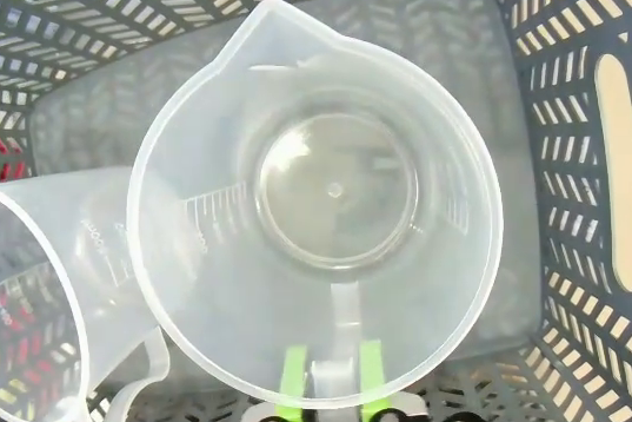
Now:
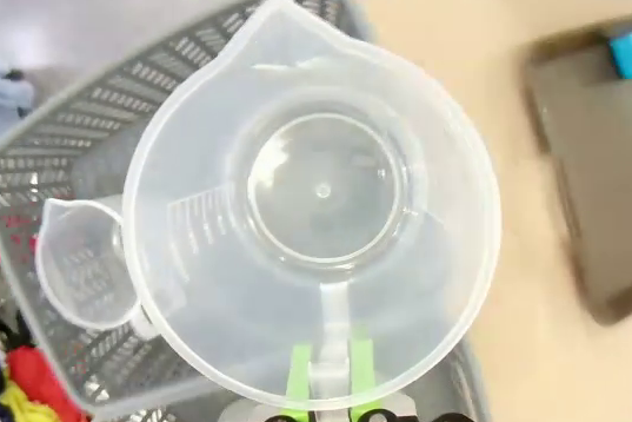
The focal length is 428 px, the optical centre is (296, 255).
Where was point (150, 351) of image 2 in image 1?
hidden
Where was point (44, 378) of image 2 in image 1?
hidden
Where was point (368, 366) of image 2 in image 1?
moved
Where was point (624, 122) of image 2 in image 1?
out of view
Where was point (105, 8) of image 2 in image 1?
out of view
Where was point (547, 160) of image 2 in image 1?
out of view
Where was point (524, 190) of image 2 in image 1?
out of view
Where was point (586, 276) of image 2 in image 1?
out of view
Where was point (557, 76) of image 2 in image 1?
out of view
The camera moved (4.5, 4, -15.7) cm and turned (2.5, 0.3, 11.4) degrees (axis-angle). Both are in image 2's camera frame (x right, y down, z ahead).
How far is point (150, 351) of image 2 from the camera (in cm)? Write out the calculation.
In image 1: hidden, so can't triangulate
Depth by eye ≈ 39.8 cm
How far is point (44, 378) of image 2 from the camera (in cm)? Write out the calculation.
In image 1: hidden, so can't triangulate
Depth by eye ≈ 127.8 cm
